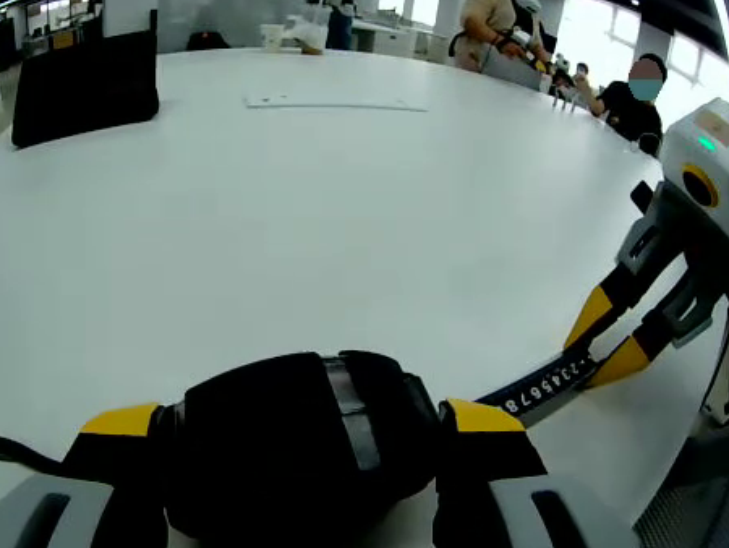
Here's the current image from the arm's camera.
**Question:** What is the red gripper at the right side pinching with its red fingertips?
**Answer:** Its fingertips are yellow, not red; it's pinching a numbered strip.

**Question:** in the picture how much farther away the point at (443,158) is than the point at (128,244)
Answer in centimetres. Number only.
**Answer:** 19.9

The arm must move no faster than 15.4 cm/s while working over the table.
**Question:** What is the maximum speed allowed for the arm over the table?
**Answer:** The arm's maximum speed is 15.4 cm/s.

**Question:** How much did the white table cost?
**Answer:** Can't tell from the photo.

**Question:** Estimate the real-world distance between the point at (426,527) and the black tape measure case @ (295,462). Answer in centimetres. Number only.
**Answer:** 10.8

**Question:** Could you estimate how far the point at (175,320) is from the camera (centimetres)? Number only.
**Answer:** 17.0

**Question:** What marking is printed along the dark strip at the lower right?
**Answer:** A row of white numbers.

**Question:** Tell me the distance from the viewpoint to the black tape measure case @ (295,462). Answer in centimetres. Number only.
**Answer:** 6.2

